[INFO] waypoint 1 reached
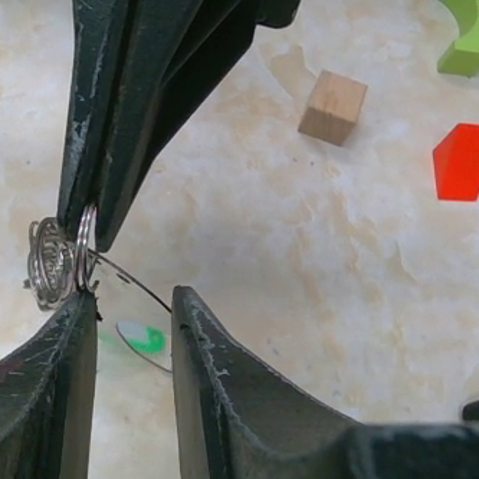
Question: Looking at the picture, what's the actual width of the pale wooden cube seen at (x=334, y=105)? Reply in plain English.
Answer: I'd estimate 3 centimeters.

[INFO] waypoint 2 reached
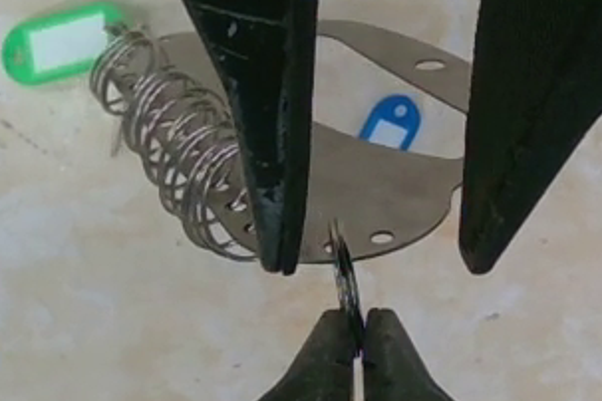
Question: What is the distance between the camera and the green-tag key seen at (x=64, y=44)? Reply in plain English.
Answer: Maybe 31 centimeters.

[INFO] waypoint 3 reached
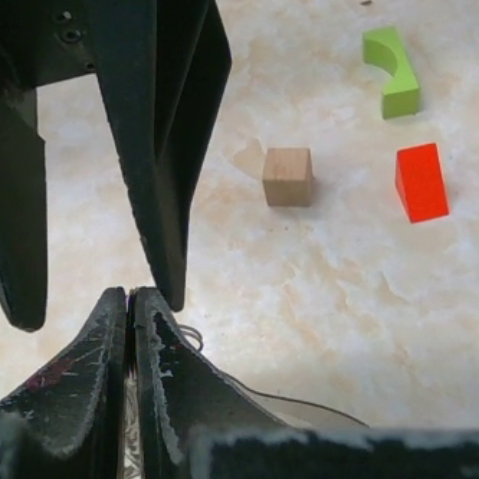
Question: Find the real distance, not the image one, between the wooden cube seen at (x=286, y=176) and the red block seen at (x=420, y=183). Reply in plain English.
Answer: roughly 9 centimeters

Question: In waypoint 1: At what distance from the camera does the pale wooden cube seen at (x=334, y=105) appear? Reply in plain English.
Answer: The depth is 37 centimeters.

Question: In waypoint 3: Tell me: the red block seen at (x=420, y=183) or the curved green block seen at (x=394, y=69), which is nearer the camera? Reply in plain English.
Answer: The red block, it seems.

